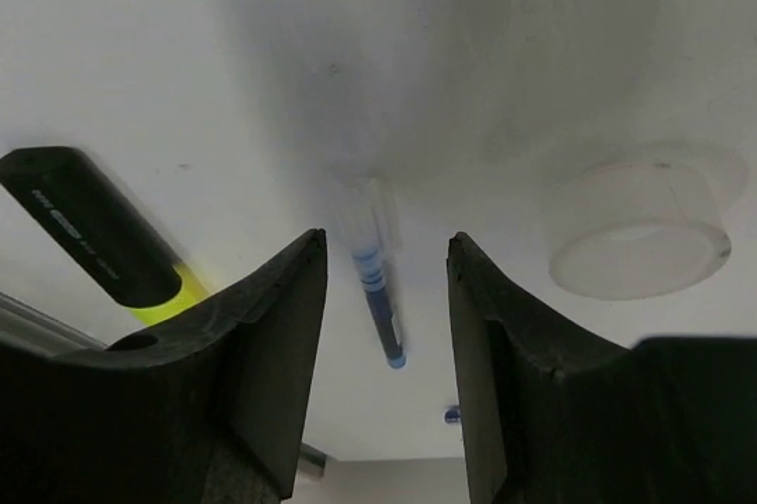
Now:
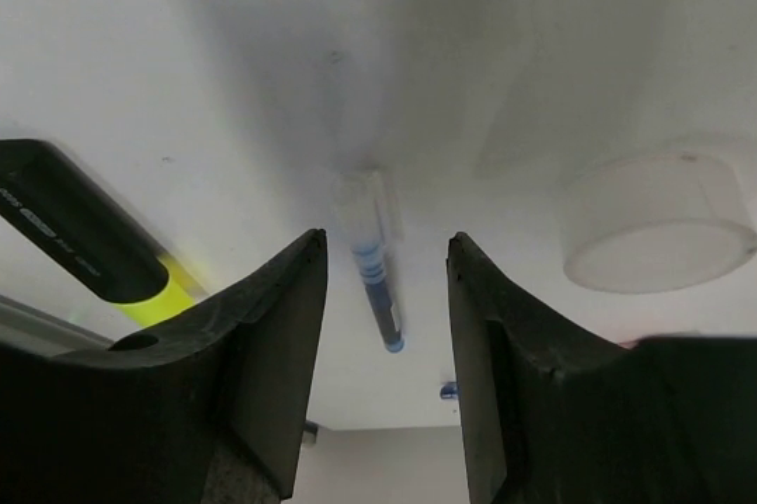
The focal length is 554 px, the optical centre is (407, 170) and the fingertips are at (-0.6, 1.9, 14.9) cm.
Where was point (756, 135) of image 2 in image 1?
[724, 144]
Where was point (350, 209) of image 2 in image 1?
[350, 213]
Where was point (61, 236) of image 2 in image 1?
[85, 238]
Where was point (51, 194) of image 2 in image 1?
[79, 197]
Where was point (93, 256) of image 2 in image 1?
[113, 258]
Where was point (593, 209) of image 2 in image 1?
[575, 212]
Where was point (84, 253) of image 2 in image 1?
[105, 255]
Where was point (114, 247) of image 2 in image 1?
[133, 251]
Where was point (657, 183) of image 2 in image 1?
[634, 188]
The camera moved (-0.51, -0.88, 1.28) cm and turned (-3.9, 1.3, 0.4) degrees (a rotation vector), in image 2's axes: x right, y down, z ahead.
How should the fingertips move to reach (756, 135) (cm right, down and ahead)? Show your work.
Match in image 1: (724, 144)
Lens distortion: small
With the camera's turn undone = (724, 144) rotated by (3.9, -1.3, -0.4) degrees = (709, 104)
Parallax in x = 709 − 756 = -47 px
Pixels from centre = 709 − 407 = 302 px
Depth = (focal length × move right − pixels from centre × move ahead) ÷ parallax = (554 × (-0.51) − 302 × 1.28) ÷ (-47) = (-282.54 − 386.56) ÷ (-47) = -669.1 ÷ (-47) = 14.2 cm
Right of the camera = (x − centre x) × depth ÷ focal length = (756 − 407) × 14.2 ÷ 554 = 8.9 cm
Down from the camera = (y − centre y) × depth ÷ focal length = (135 − 170) × 14.2 ÷ 554 = -0.9 cm
Offset = (right, down, depth) − fingertips = (8.9, -0.9, 14.2) − (-0.6, 1.9, 14.9) = (9.5, -2.8, -0.7) cm
Between the fingers? no
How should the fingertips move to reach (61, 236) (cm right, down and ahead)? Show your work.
Match in image 1: (85, 238)
Lens distortion: small
With the camera's turn undone = (85, 238) rotated by (3.9, -1.3, -0.4) degrees = (70, 203)
Parallax in y = 203 − 236 = -33 px
Pixels from centre = 203 − 170 = 33 px
Depth = (focal length × move down − pixels from centre × move ahead) ÷ parallax = (554 × (-0.88) − 33 × 1.28) ÷ (-33) = (-487.52 − 42.24) ÷ (-33) = -529.76 ÷ (-33) = 16.1 cm
Right of the camera ≈ -10.2 cm
Down from the camera ≈ 2.0 cm
Offset = (right, down, depth) − fingertips = (-10.2, 2.0, 16.1) − (-0.6, 1.9, 14.9) = (-9.6, 0.1, 1.2) cm
Between the fingers? no
